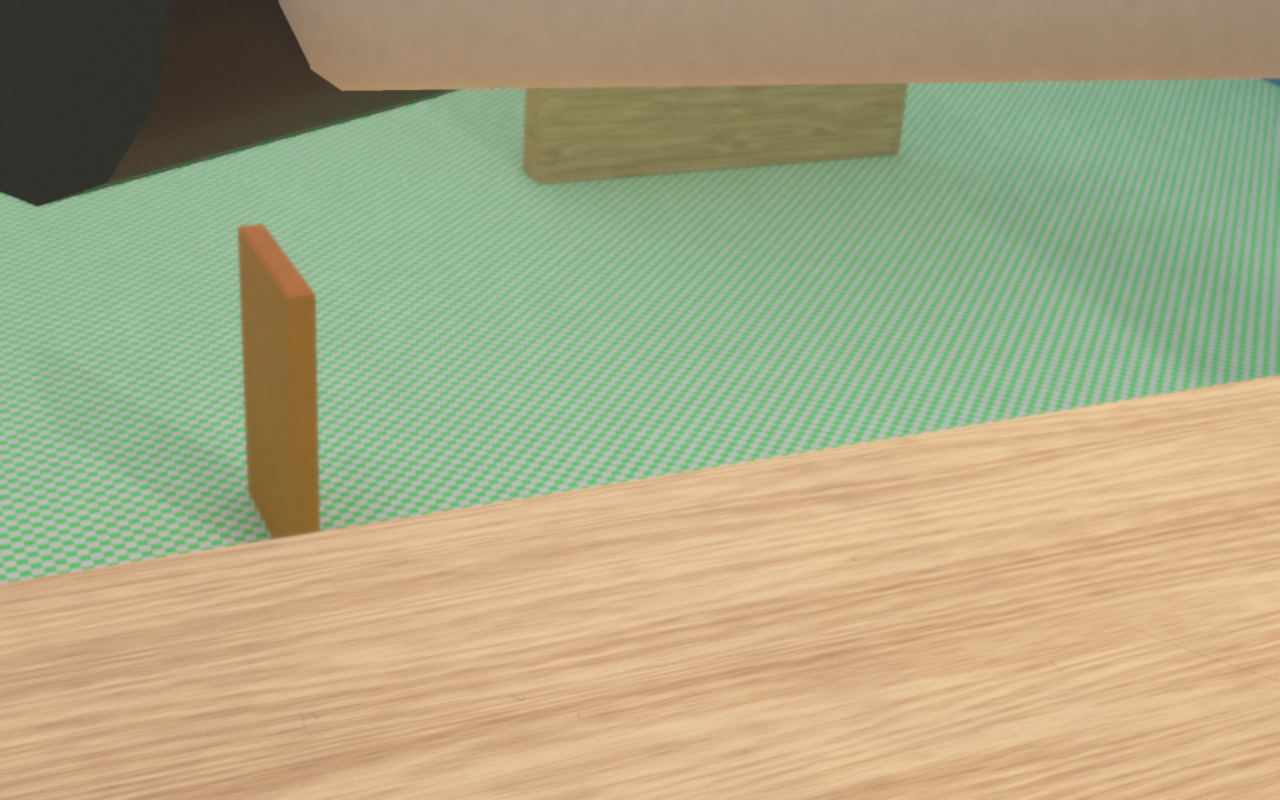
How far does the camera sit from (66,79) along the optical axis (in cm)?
25.5

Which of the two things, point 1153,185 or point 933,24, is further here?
point 1153,185

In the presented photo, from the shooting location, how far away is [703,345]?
2641mm

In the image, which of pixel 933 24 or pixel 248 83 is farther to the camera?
pixel 248 83

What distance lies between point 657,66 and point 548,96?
303.1cm

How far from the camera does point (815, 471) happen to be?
60.9cm

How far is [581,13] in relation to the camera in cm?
23.3

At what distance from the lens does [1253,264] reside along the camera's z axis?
3145 millimetres

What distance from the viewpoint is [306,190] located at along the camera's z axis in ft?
10.423

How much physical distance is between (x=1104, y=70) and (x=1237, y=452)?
1.526ft

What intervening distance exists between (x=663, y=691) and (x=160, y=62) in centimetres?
28.3

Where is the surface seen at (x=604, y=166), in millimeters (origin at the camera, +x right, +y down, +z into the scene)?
(-69, -456, 3335)

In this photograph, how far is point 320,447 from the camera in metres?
2.252

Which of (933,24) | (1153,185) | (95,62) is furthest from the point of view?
(1153,185)

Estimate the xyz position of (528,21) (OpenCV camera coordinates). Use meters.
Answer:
(-0.016, -0.053, 0.239)

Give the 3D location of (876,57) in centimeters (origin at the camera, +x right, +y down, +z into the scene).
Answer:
(3.1, -4.5, 22.2)

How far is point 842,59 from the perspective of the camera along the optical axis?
0.739 ft

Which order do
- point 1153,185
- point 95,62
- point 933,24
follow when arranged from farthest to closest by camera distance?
point 1153,185 → point 95,62 → point 933,24

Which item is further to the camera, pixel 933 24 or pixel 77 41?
pixel 77 41

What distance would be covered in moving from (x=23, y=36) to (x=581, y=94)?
3.037 m

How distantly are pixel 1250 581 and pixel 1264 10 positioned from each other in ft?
1.319

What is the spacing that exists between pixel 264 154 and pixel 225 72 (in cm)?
320.4

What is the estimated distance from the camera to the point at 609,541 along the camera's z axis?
0.555 meters
